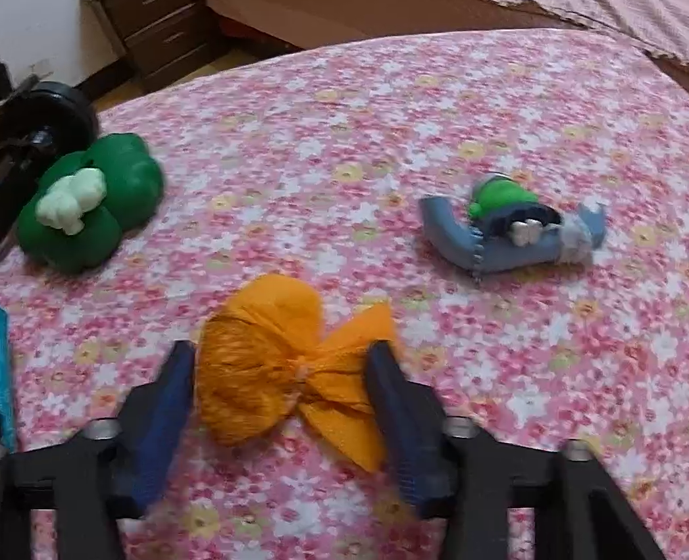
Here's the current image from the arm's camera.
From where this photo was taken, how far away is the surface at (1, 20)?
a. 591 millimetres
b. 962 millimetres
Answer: b
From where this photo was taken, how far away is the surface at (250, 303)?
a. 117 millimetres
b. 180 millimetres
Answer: a
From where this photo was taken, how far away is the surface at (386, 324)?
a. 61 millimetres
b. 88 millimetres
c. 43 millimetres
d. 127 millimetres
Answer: d
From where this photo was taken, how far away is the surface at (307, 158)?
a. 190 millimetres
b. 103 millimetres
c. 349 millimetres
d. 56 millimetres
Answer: a
